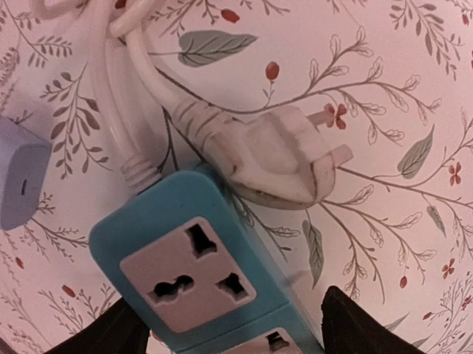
How far left or right should I steer the arm to line up with the teal plastic power strip located at (x=199, y=272)? Tell me briefly. Maybe 0.011m left.
How do I get my jaws over to the white three-pin plug located at (x=277, y=158)? Need all three directions. Answer in a sentence. I'd say 0.013m right, 0.057m up and 0.012m forward.
Going by the picture from the wrist, should the gripper shift up or shift down to point at the teal plastic power strip located at (x=199, y=272)? Tell me briefly. Direction: up.
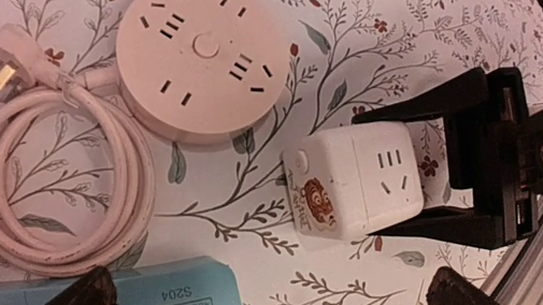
How far left or right should I steer the arm to line up with the round pink power strip located at (x=204, y=58)? Tell me briefly. Maybe 0.037m left.
Going by the picture from the wrist, should the gripper shift up or shift down to point at the round pink power strip located at (x=204, y=58)? Tell me briefly. Direction: up.
